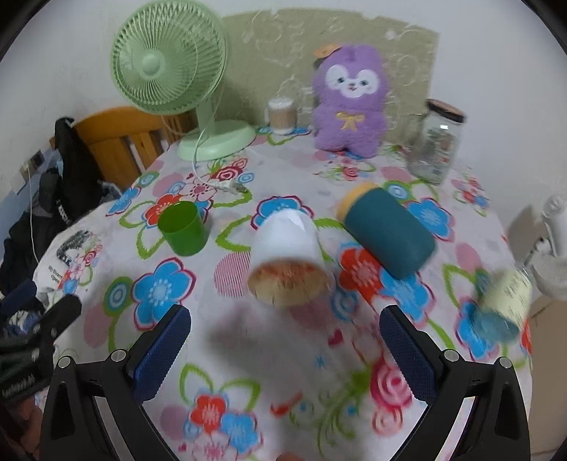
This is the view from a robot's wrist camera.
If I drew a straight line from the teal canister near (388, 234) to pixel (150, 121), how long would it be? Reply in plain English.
About 628mm, straight-line.
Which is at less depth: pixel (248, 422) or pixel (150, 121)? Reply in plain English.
The nearer one is pixel (248, 422).
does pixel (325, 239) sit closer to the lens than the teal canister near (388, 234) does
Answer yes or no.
no
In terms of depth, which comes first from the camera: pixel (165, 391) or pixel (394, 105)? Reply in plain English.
pixel (165, 391)
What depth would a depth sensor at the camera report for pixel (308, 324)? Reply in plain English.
Looks like 194mm.
